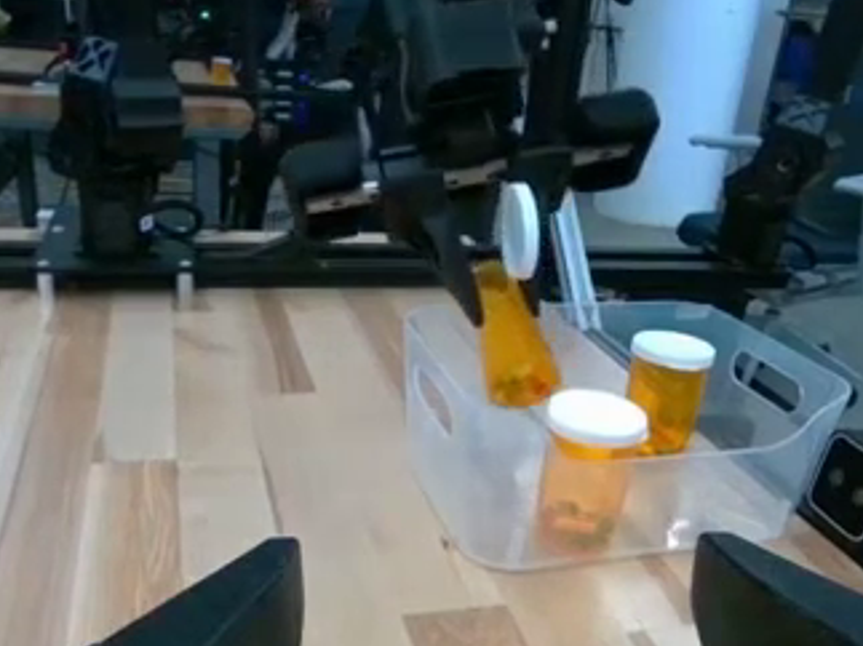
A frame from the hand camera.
If the photo is revealed on screen with a downward wipe, which of the pill bottle near x=597, y=425 or the cap near x=519, y=214 shows up first? Answer: the cap
Scanning the image from right to left, would you reach the pill bottle near x=597, y=425 after or before the gripper? Answer: before
